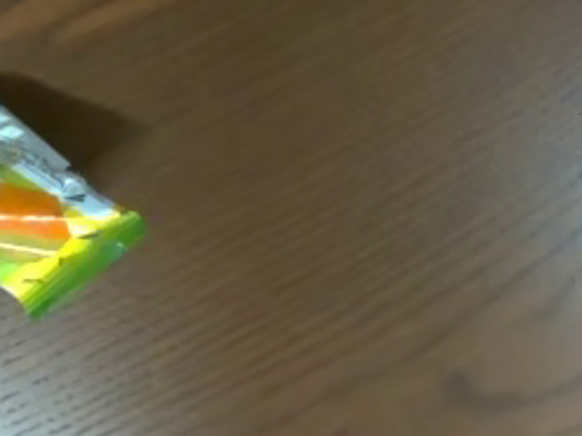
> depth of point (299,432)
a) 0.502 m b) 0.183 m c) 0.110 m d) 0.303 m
d
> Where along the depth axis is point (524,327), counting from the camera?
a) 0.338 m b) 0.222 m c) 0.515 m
a
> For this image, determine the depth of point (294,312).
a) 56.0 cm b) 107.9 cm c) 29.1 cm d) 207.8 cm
c
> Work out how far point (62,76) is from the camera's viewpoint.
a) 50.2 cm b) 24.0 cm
b
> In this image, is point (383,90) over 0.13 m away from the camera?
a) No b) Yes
b
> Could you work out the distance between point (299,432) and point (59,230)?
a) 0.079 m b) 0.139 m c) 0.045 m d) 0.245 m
b
